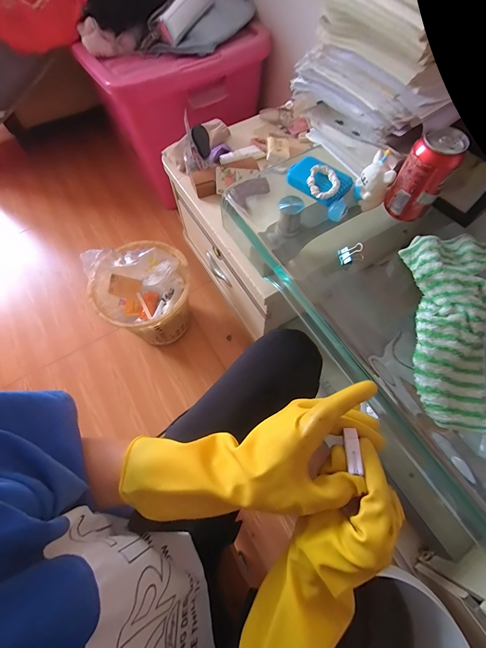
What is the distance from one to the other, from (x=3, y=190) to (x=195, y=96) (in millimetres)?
959

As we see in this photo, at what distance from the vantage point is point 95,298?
74.2 centimetres

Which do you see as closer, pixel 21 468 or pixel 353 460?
pixel 21 468

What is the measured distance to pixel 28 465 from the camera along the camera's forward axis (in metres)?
0.221

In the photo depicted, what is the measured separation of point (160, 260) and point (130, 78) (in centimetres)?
48.9

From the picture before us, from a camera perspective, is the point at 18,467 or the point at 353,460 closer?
the point at 18,467

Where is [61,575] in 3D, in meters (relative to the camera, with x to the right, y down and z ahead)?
(-0.121, 0.167, 0.192)

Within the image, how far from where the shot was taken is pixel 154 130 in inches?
34.49

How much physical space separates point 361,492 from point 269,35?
1149 mm

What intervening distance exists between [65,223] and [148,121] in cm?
58.1

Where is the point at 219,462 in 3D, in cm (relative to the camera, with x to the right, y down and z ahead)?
(-2.3, 13.8, 28.8)

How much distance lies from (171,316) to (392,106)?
0.597 m

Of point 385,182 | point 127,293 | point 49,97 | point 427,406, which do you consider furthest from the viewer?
point 49,97

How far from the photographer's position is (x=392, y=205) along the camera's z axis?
0.449 m

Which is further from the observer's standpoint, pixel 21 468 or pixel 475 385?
pixel 475 385

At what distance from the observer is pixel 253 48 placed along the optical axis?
2.707ft

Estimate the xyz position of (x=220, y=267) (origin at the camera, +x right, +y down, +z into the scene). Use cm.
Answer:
(-6.2, -15.3, 78.9)

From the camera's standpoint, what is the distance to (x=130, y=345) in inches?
35.75

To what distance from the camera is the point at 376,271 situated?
0.736 meters

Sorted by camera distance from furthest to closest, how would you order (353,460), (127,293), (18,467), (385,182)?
(127,293) > (385,182) > (353,460) > (18,467)

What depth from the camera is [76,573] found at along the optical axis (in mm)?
201

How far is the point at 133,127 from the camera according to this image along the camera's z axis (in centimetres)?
90.8

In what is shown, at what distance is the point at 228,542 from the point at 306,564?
0.246 m
